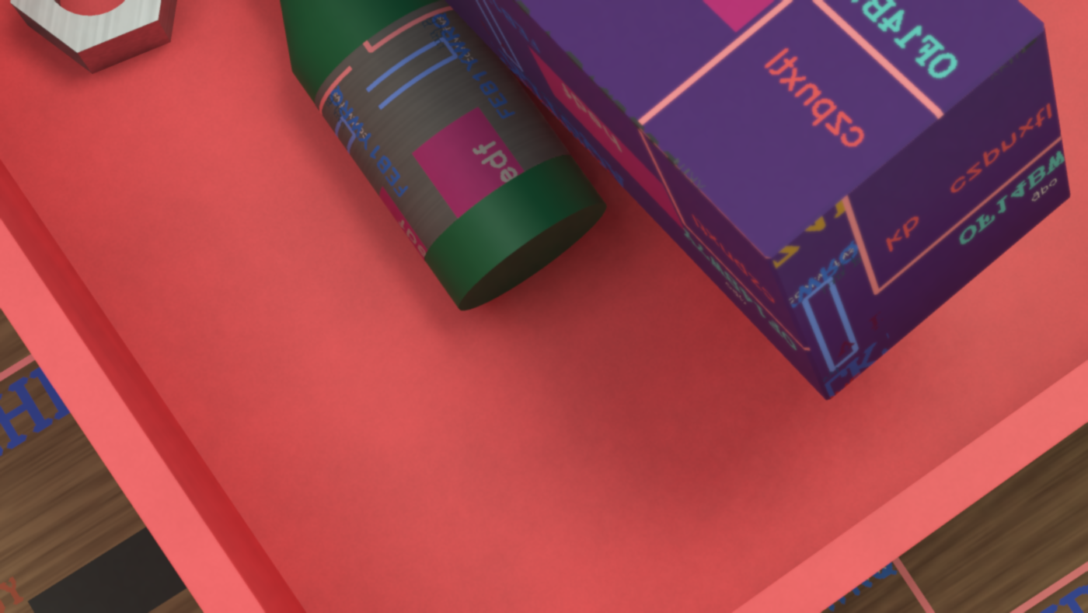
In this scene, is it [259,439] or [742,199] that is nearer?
[742,199]

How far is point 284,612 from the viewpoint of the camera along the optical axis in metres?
0.541

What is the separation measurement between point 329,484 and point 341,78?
0.342ft

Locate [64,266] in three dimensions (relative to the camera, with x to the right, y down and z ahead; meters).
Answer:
(-0.119, -0.010, 0.593)

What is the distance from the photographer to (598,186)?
2.055 feet

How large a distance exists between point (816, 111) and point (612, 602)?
0.186 meters

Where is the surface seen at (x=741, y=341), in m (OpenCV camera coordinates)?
(0.051, 0.009, 0.619)

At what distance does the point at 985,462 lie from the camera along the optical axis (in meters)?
0.496

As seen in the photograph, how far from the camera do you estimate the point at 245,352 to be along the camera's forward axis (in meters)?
0.620

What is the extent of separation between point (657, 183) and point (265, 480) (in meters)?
0.162

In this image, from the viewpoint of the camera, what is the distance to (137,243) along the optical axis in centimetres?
62.5

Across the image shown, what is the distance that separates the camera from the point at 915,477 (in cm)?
61.2

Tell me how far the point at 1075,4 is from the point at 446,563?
0.222m

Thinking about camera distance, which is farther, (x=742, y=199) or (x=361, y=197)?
(x=361, y=197)

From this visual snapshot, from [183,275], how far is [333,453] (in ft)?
0.201

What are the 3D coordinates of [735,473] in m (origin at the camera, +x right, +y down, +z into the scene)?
(0.049, 0.043, 0.613)

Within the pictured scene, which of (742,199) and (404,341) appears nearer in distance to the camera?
(742,199)

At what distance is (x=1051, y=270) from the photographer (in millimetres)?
622

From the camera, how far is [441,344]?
0.620m

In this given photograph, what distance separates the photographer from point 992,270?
0.622 meters

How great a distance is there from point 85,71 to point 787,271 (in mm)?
246
